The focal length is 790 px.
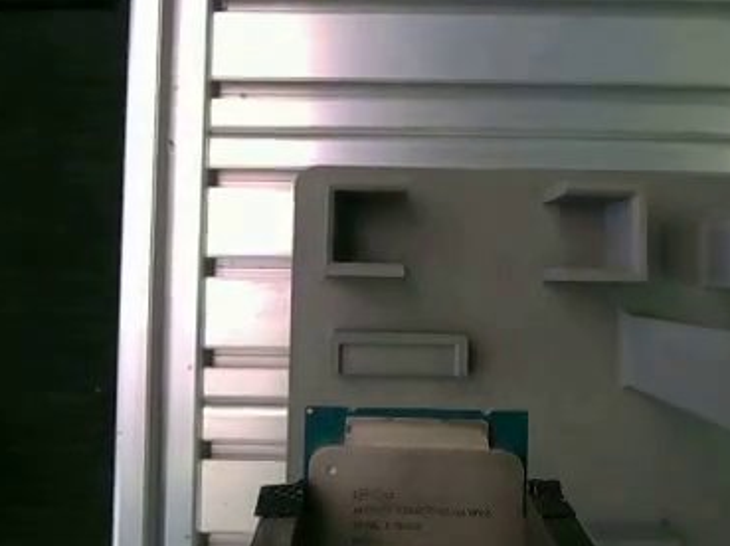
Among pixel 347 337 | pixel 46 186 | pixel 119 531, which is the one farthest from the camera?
pixel 46 186

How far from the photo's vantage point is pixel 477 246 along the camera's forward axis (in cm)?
34.1

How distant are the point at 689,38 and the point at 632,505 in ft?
0.678

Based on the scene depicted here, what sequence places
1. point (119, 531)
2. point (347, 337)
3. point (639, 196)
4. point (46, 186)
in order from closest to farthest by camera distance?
point (639, 196)
point (347, 337)
point (119, 531)
point (46, 186)

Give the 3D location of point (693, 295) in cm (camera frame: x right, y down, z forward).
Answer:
(14.2, 1.0, 34.1)

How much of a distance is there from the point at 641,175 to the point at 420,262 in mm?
105

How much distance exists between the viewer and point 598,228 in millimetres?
339

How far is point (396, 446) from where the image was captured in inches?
6.20

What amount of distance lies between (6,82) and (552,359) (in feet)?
3.652

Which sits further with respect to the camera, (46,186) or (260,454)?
(46,186)

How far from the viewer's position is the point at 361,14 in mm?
347

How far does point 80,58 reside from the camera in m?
1.191

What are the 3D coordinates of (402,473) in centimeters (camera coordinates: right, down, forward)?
(0.7, 3.9, 15.6)

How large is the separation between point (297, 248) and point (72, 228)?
0.946 meters

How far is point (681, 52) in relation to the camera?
345 millimetres

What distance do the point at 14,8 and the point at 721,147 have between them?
43.93 inches

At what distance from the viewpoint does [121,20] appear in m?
1.190

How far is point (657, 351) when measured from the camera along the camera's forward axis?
298 mm

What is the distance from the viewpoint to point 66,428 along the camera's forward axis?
1.190 metres

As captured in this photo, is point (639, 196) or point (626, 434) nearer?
point (639, 196)

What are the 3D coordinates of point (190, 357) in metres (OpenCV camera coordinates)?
(-0.076, 0.036, 0.349)

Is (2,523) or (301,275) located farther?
(2,523)

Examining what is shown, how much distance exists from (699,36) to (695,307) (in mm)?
122
